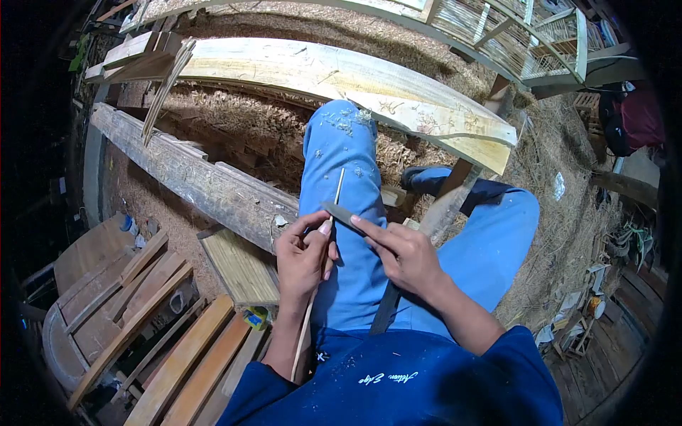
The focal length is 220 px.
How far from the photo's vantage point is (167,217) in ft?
4.060

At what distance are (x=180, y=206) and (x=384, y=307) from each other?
1470mm

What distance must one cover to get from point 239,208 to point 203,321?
1.036 metres

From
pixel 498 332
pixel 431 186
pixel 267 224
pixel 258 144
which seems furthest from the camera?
pixel 258 144

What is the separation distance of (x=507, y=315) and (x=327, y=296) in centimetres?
153.6

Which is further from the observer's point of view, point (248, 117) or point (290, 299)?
point (248, 117)

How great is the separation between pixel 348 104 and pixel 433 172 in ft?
1.865

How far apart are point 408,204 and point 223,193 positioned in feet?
2.249

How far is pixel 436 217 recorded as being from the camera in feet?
1.690

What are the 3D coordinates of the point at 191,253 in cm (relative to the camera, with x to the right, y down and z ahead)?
(-103.4, 26.0, 122.9)

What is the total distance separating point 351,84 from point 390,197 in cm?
55.7

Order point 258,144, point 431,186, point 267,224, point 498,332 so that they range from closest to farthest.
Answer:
point 498,332 < point 267,224 < point 431,186 < point 258,144

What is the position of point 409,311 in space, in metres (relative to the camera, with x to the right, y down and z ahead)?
(0.122, 0.173, 0.353)

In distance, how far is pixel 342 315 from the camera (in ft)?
1.112

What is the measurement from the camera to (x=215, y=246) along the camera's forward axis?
0.835 meters

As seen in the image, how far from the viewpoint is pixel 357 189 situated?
322mm

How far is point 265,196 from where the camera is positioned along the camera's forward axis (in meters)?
0.481

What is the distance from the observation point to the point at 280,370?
0.293 metres

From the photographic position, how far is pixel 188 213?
1183 mm

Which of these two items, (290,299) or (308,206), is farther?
(308,206)

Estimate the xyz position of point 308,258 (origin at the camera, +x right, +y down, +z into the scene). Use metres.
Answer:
(-0.043, 0.055, 0.279)

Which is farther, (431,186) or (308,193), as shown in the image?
(431,186)

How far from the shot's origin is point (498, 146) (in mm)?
343
